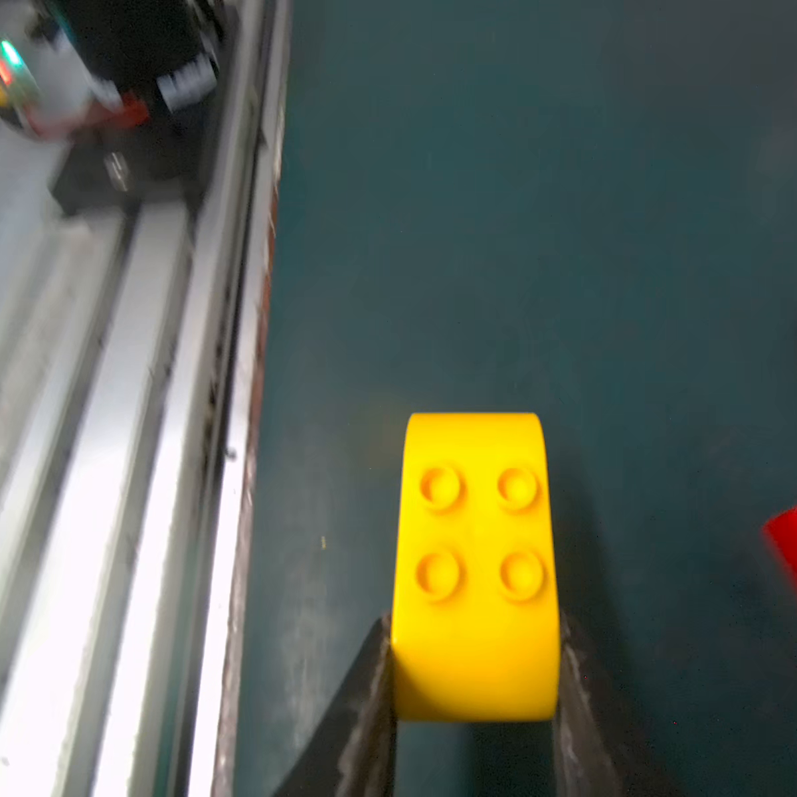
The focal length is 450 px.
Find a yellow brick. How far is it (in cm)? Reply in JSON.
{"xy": [473, 604], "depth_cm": 8.5}
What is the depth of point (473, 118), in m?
0.262
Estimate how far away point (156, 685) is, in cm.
12.5
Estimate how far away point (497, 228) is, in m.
0.218
